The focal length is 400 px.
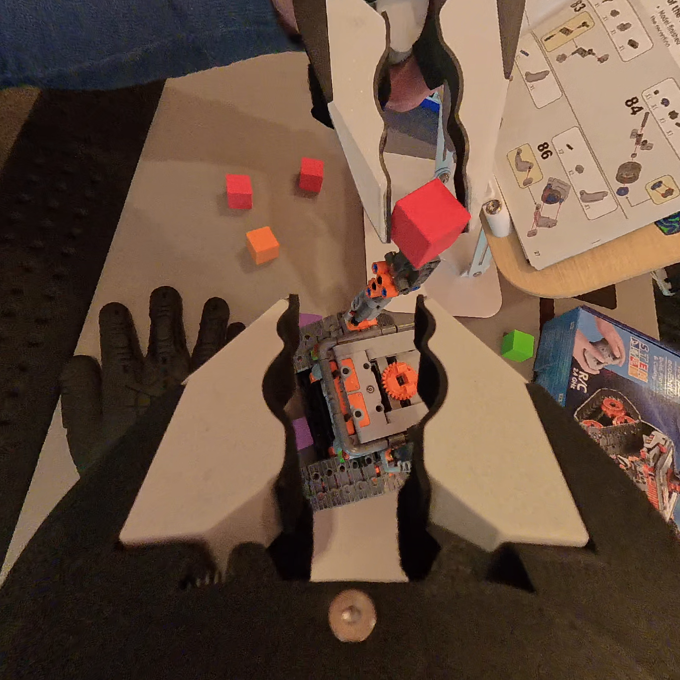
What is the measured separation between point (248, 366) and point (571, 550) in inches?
2.90

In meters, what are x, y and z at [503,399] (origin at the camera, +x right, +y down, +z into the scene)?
(0.036, 0.013, 0.086)

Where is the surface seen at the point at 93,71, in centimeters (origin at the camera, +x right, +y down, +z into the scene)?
(-16.9, -18.6, 28.6)

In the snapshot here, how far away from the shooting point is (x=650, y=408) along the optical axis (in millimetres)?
399

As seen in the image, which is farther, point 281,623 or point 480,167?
point 480,167

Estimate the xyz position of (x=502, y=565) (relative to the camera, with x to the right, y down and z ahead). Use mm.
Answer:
(26, 36, 63)

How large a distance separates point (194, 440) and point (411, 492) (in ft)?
1.064

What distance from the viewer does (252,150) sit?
483 mm

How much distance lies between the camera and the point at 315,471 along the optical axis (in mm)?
331

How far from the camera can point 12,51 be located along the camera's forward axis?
0.277 meters

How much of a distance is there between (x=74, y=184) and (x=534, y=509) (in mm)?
475

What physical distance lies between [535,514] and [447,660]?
0.028 m

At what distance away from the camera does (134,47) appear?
273 mm

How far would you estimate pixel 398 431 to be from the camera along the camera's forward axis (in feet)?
0.930

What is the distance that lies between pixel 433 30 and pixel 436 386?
164 millimetres

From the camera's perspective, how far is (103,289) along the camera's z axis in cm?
39.3

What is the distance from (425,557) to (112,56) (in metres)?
0.453

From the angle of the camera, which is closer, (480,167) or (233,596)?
(233,596)

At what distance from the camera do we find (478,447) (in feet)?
0.248

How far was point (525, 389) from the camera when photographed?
3.50 inches
